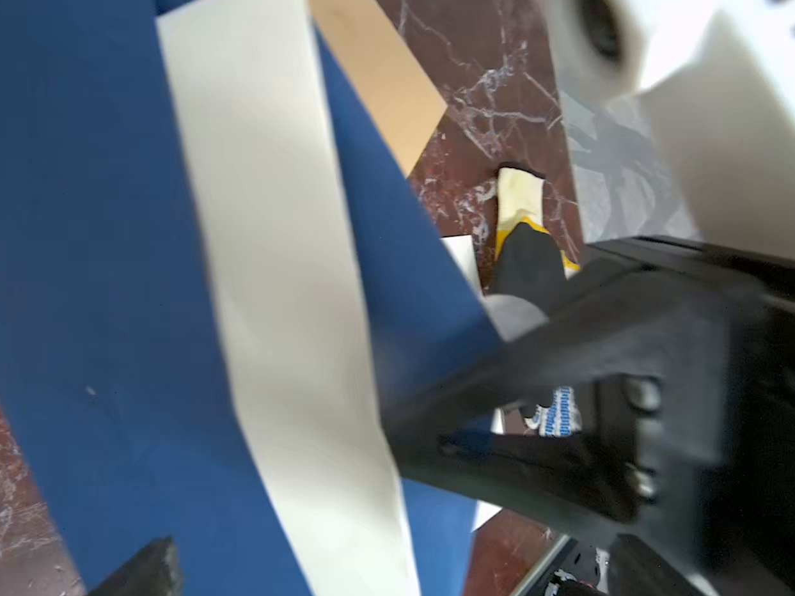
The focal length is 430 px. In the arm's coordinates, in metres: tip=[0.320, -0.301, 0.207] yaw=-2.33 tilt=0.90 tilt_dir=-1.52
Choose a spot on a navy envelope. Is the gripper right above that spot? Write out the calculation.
Navy envelope: pixel (18, 113)
Where the gripper would land: (329, 528)
Error right in the picture ≈ -0.071 m
Error up in the picture ≈ 0.097 m
Picture right, in the arm's axes = (cos(yaw), sin(yaw)) = (cos(-2.33), sin(-2.33)) = (-0.688, -0.725)
Picture up, in the arm's axes = (-sin(yaw), cos(yaw)) = (0.725, -0.688)
Move = error right × picture right + error up × picture up = -0.071 × (-0.688, -0.725) + 0.097 × (0.725, -0.688) = (0.119, -0.015) m
Goal = tip + move = (0.320, -0.301) + (0.119, -0.015) = (0.439, -0.316) m
Distance to move = √(0.119² + (-0.015)²) = 0.120 m
Lined up (within 0.02 m)? 0.120 ≥ 0.02, so no
